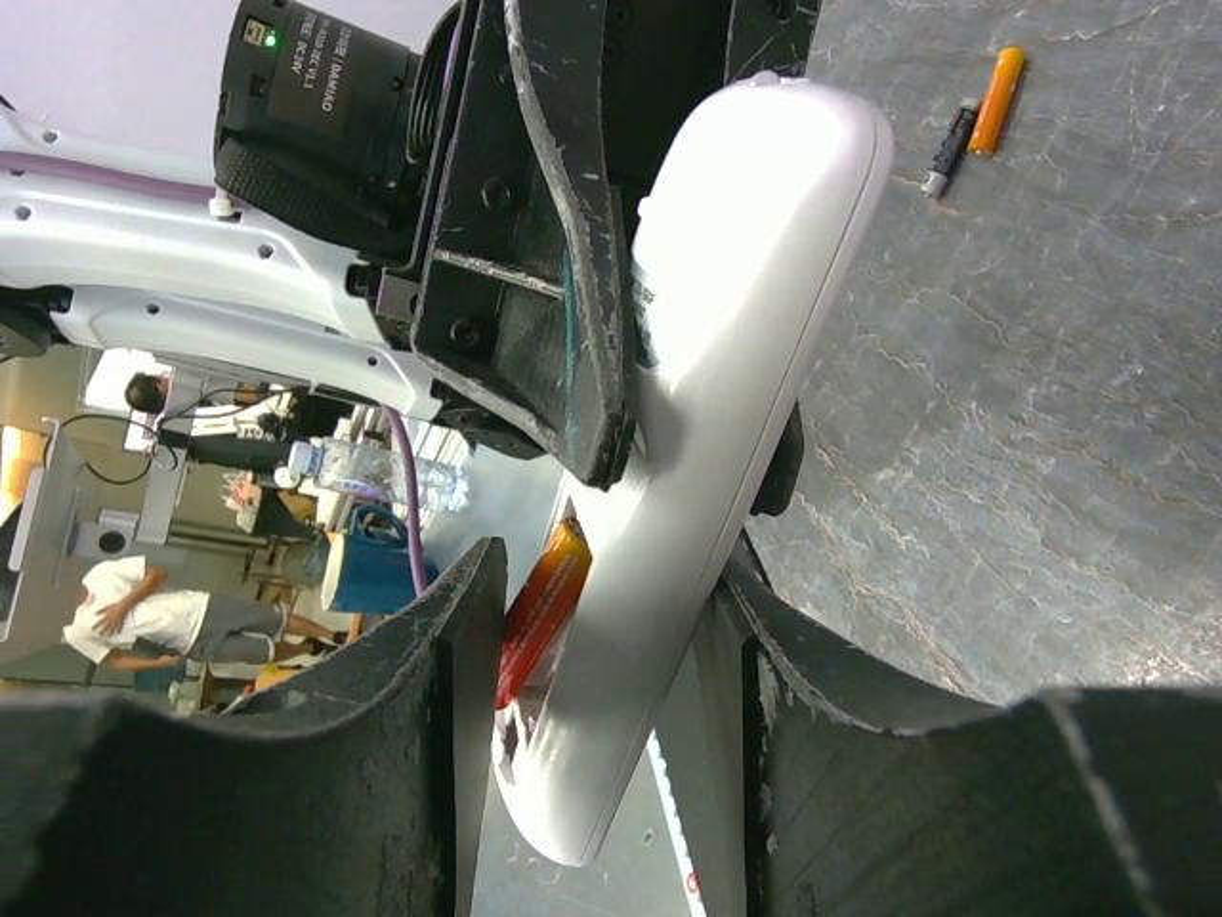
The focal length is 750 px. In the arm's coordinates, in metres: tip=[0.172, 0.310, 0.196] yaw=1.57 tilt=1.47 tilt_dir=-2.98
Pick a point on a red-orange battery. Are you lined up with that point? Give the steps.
Red-orange battery: at (541, 608)
Spot straight below the gripper: (1096, 657)
Error right in the picture ≈ 0.004 m
Error up in the picture ≈ -0.014 m (measured in the arm's xy plane; from this camera angle, the point appears above the landing spot)
Picture right, in the arm's axes = (cos(yaw), sin(yaw)) = (cos(1.57), sin(1.57)) = (0.001, 1.000)
Picture up, in the arm's axes = (-sin(yaw), cos(yaw)) = (-1.000, 0.001)
Move = error right · picture right + error up · picture up = 0.004 · (0.001, 1.000) + (-0.014) · (-1.000, 0.001) = (0.014, 0.004) m
New position = tip + move = (0.172, 0.310) + (0.014, 0.004) = (0.186, 0.314) m
Distance to move = √(0.014² + 0.004²) = 0.015 m
Lined up (within 0.02 m)? 0.015 < 0.02, so yes
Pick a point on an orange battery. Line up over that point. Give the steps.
Orange battery: at (995, 100)
Spot straight below the gripper: (1096, 657)
Error right in the picture ≈ 0.037 m (measured in the arm's xy plane; from this camera angle, the point appears left of the landing spot)
Error up in the picture ≈ 0.225 m
Picture right, in the arm's axes = (cos(yaw), sin(yaw)) = (cos(1.57), sin(1.57)) = (0.001, 1.000)
Picture up, in the arm's axes = (-sin(yaw), cos(yaw)) = (-1.000, 0.001)
Move = error right · picture right + error up · picture up = 0.037 · (0.001, 1.000) + 0.225 · (-1.000, 0.001) = (-0.225, 0.037) m
New position = tip + move = (0.172, 0.310) + (-0.225, 0.037) = (-0.053, 0.347) m
Distance to move = √((-0.225)² + 0.037²) = 0.228 m
Lined up to begin with (within 0.02 m)? 0.228 ≥ 0.02, so no
